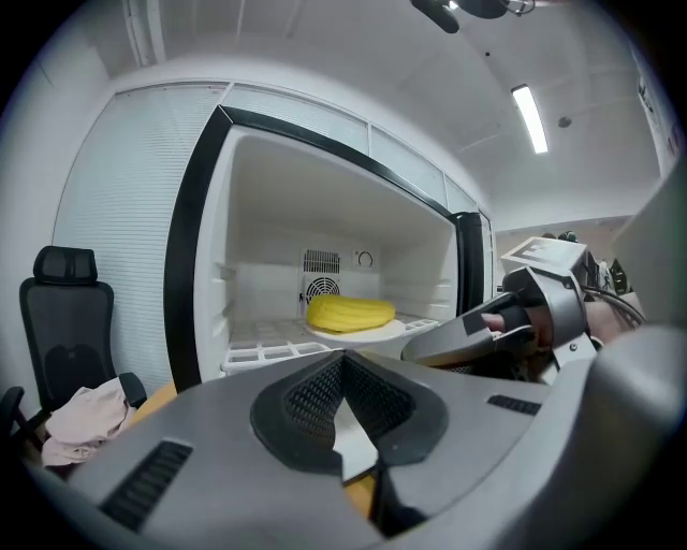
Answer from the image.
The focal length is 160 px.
distance between the surface at <367, 242> and the corn seen at <349, 315>: 254 millimeters
depth of the corn seen at <349, 315>: 204 millimeters
d(the surface at <317, 376>, the surface at <283, 167>): 171 millimeters
camera-to-surface at <400, 233> distance: 331 millimeters
